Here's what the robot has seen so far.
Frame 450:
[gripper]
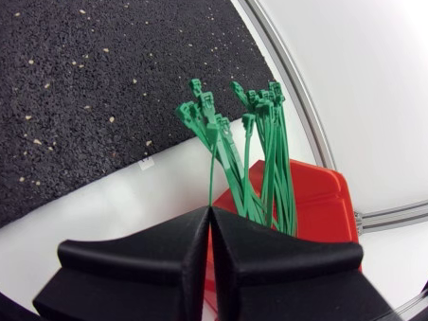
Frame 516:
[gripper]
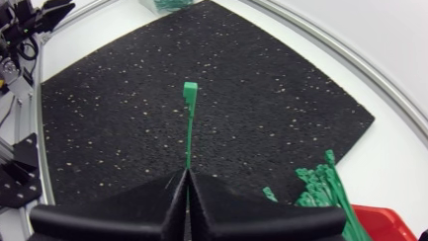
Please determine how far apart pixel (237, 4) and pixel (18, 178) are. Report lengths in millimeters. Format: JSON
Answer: {"result_mm": 745}
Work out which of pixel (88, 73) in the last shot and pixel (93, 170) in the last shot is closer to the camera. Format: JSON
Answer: {"result": "pixel (93, 170) in the last shot"}
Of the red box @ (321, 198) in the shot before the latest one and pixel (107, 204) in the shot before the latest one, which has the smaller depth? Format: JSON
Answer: {"result": "pixel (107, 204) in the shot before the latest one"}
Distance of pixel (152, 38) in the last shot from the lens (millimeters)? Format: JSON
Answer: {"result_mm": 553}
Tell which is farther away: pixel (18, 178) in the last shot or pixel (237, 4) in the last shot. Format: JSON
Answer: {"result": "pixel (237, 4) in the last shot"}
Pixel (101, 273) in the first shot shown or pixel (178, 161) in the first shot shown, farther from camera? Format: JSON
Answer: {"result": "pixel (178, 161) in the first shot shown"}
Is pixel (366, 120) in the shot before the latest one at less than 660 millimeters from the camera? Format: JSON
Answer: {"result": true}
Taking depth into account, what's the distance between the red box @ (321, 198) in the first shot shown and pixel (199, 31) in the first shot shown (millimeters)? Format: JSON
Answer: {"result_mm": 266}
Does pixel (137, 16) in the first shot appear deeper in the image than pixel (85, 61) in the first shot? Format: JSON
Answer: {"result": true}
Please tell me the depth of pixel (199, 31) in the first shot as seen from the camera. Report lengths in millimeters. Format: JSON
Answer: {"result_mm": 264}
